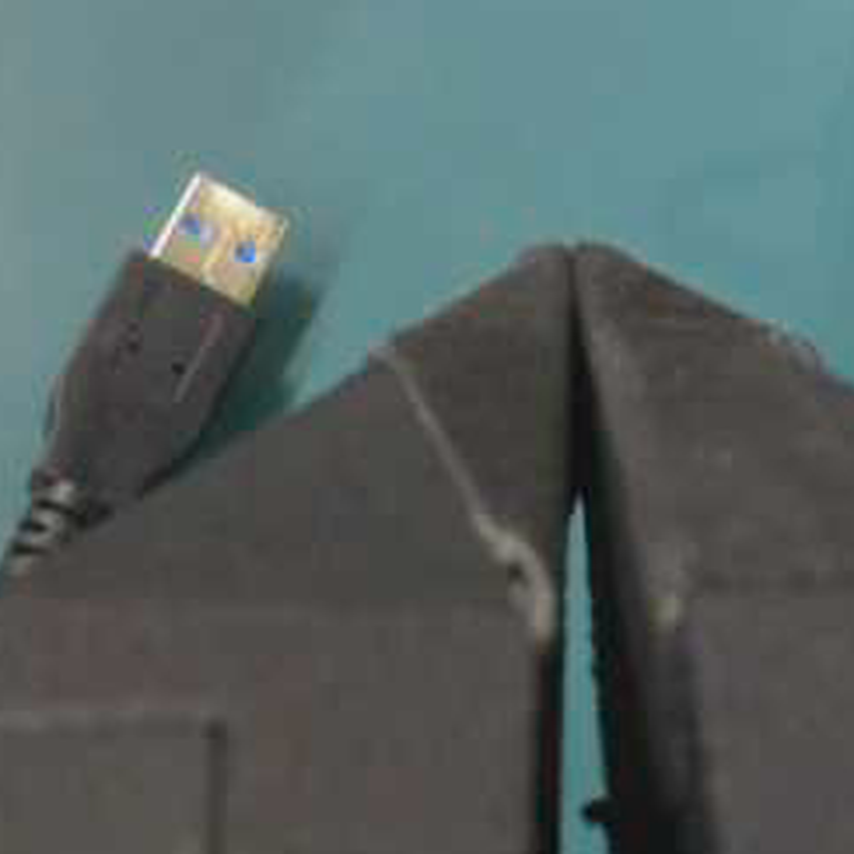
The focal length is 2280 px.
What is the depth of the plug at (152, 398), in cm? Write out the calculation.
Actual size ≈ 1.6 cm
Endpoints: (71, 354), (206, 428)
Apparent size = sqrt((206 - 71)^2 + (428 - 354)^2) = 154 px
Distance from the camera = focal length * actual size / apparent size = 2280 * 1.6 / 154 = 23.7 cm
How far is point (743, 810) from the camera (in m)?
0.071
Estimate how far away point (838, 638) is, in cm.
7.8
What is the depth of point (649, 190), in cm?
26.7
